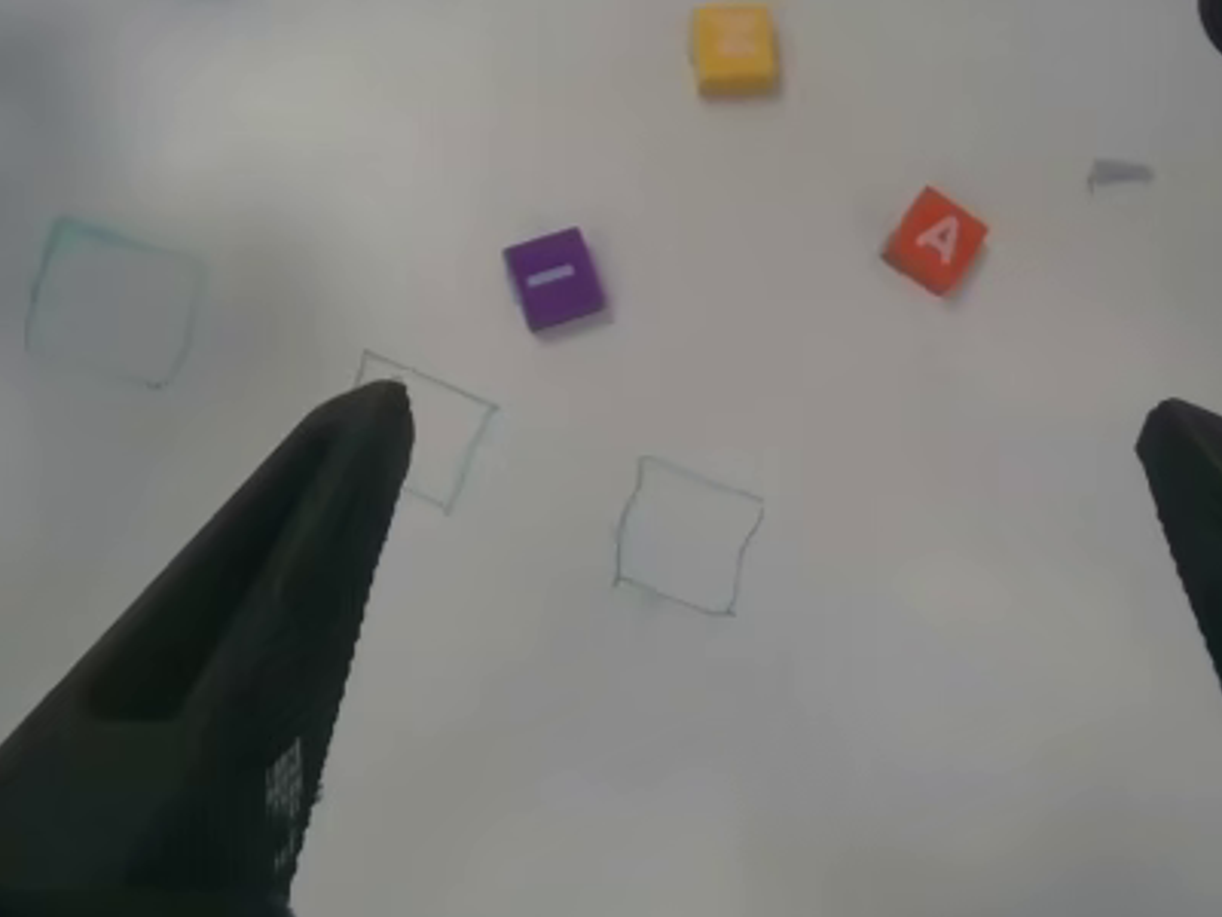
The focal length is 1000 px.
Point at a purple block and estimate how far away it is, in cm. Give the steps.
Pixel: (554, 270)
Edges: (541, 237), (568, 318)
Size in pixels = √((568 − 541)² + (318 − 237)²) = 85 px
True size ≈ 3.2 cm
Distance from the camera = focal length × true size / size in pixels = 1000 × 3.2 / 85 = 37.6 cm
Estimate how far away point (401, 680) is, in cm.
36.2
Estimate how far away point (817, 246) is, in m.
0.395
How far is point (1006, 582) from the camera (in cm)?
39.0
